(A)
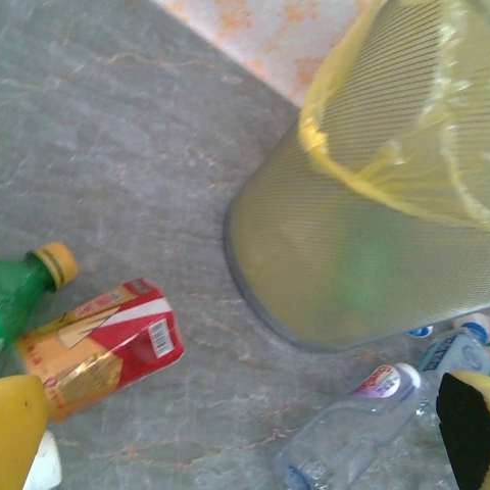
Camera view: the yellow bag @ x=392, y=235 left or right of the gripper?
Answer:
right
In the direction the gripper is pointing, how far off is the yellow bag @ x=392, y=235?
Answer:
163 mm
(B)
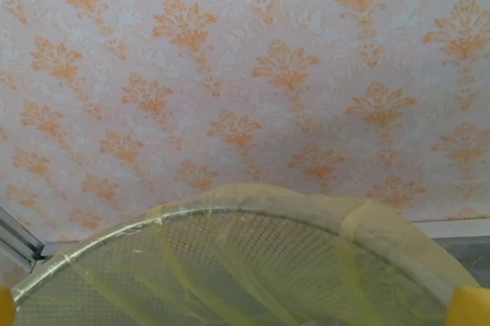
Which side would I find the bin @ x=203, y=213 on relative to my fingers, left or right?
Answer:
left
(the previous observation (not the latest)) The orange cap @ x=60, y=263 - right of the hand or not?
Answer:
no
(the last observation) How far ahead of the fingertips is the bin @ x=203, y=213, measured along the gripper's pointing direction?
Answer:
107 mm
